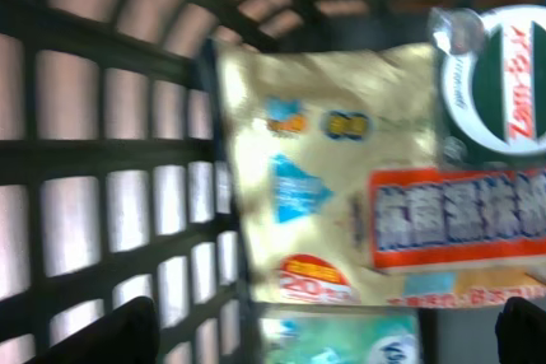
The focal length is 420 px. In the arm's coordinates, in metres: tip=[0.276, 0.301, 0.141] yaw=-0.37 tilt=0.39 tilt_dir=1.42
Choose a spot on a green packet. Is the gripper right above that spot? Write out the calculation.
Green packet: at (522, 117)
Going straight down, the gripper lands at: (338, 243)
Gap right in the image ≈ 0.072 m
Gap up in the image ≈ 0.053 m
Image right, in the arm's axes = (cos(yaw), sin(yaw)) = (cos(-0.37), sin(-0.37)) = (0.932, -0.362)
Image up, in the arm's axes = (-sin(yaw), cos(yaw)) = (0.362, 0.932)
Move = gap right × image right + gap up × image up = 0.072 × (0.932, -0.362) + 0.053 × (0.362, 0.932) = (0.086, 0.023) m
New position = tip + move = (0.276, 0.301) + (0.086, 0.023) = (0.362, 0.324) m
Distance to move = √(0.086² + 0.023²) = 0.089 m
Lined up (within 0.02 m)? 0.089 ≥ 0.02, so no
